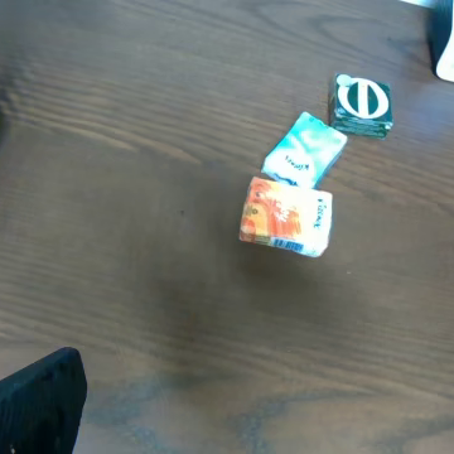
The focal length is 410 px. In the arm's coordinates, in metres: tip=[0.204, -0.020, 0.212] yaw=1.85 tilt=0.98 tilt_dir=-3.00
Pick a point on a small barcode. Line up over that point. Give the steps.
Small barcode: at (294, 246)
Spot straight below the gripper: (212, 426)
Gap right in the picture ≈ 0.056 m
Gap up in the picture ≈ 0.138 m
Picture right, in the arm's axes = (cos(yaw), sin(yaw)) = (cos(1.85), sin(1.85)) = (-0.276, 0.961)
Picture up, in the arm's axes = (-sin(yaw), cos(yaw)) = (-0.961, -0.276)
Move = gap right × picture right + gap up × picture up = 0.056 × (-0.276, 0.961) + 0.138 × (-0.961, -0.276) = (-0.148, 0.016) m
New position = tip + move = (0.204, -0.020) + (-0.148, 0.016) = (0.056, -0.004) m
Distance to move = √((-0.148)² + 0.016²) = 0.149 m
Already lined up (within 0.02 m)? 0.149 ≥ 0.02, so no
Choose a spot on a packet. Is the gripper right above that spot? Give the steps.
Packet: at (305, 153)
Spot straight below the gripper: (212, 426)
Gap right in the picture ≈ 0.064 m
Gap up in the picture ≈ 0.227 m
Picture right, in the arm's axes = (cos(yaw), sin(yaw)) = (cos(1.85), sin(1.85)) = (-0.276, 0.961)
Picture up, in the arm's axes = (-sin(yaw), cos(yaw)) = (-0.961, -0.276)
Move = gap right × picture right + gap up × picture up = 0.064 × (-0.276, 0.961) + 0.227 × (-0.961, -0.276) = (-0.236, -0.001) m
New position = tip + move = (0.204, -0.020) + (-0.236, -0.001) = (-0.032, -0.021) m
Distance to move = √((-0.236)² + (-0.001)²) = 0.236 m
Lined up (within 0.02 m)? 0.236 ≥ 0.02, so no
